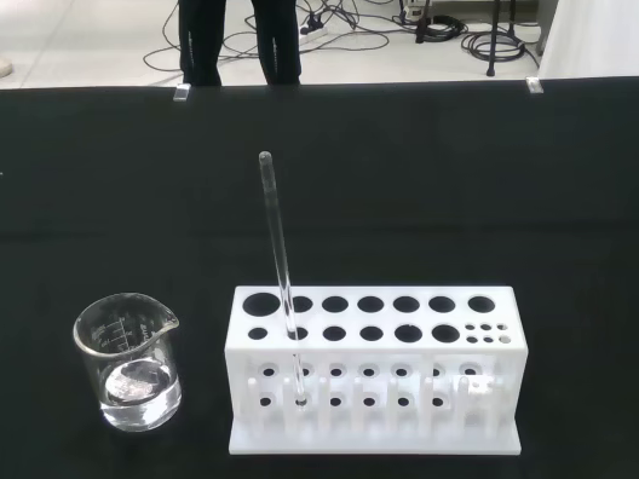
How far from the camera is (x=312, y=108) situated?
1.019m

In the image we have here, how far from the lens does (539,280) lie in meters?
0.737

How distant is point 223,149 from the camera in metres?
0.942

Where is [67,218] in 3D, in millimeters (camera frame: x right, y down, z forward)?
(-279, -23, 836)

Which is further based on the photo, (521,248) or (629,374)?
(521,248)

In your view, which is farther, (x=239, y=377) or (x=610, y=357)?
(x=610, y=357)

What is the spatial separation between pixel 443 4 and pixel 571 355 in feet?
8.474

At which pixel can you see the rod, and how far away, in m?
(281,269), 0.525 m

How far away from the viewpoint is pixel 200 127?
985 mm

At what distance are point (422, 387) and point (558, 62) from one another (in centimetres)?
150.4

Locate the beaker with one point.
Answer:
(131, 362)

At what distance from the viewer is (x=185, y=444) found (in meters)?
0.595

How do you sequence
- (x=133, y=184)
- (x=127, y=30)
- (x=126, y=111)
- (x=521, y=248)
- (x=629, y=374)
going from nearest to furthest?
(x=629, y=374), (x=521, y=248), (x=133, y=184), (x=126, y=111), (x=127, y=30)

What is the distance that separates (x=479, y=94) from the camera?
40.98 inches

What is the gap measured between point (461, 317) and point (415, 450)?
0.113 m

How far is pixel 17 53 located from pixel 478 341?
2698 mm

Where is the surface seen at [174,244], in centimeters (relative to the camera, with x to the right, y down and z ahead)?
(-15.4, 0.6, 79.5)

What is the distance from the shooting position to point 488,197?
849 millimetres

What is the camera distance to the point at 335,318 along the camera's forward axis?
1.891 ft
